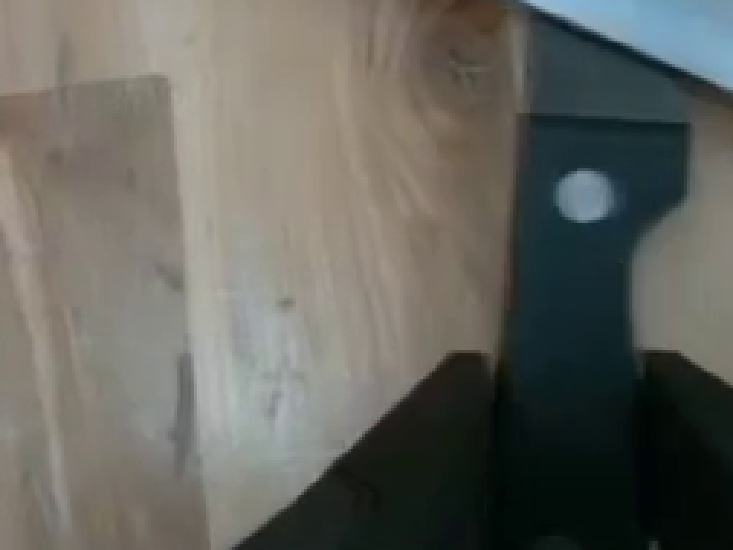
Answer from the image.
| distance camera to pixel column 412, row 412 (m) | 0.089 |
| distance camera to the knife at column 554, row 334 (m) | 0.094 |
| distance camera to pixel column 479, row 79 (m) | 0.102 |
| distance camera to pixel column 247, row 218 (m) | 0.105 |
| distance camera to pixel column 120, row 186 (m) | 0.108 |
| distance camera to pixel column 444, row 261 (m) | 0.101 |
